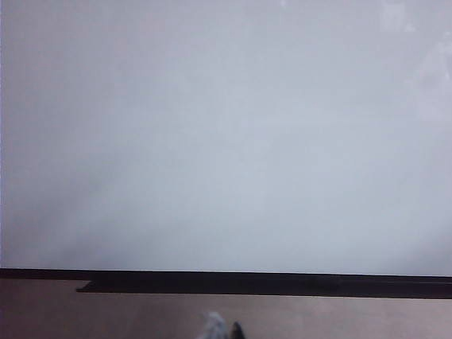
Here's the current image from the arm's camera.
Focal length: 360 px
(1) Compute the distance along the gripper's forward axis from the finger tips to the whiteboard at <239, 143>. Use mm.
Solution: Approximately 327 millimetres
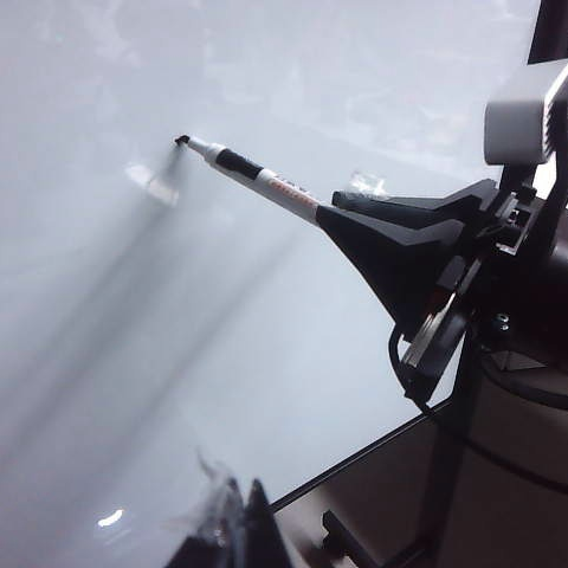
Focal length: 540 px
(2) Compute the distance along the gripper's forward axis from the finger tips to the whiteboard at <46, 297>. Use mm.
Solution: Approximately 218 millimetres
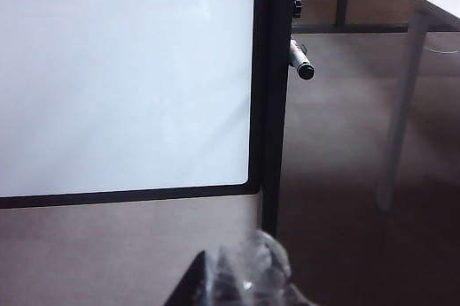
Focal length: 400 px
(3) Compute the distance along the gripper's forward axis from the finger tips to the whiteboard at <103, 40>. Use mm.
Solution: Approximately 312 millimetres
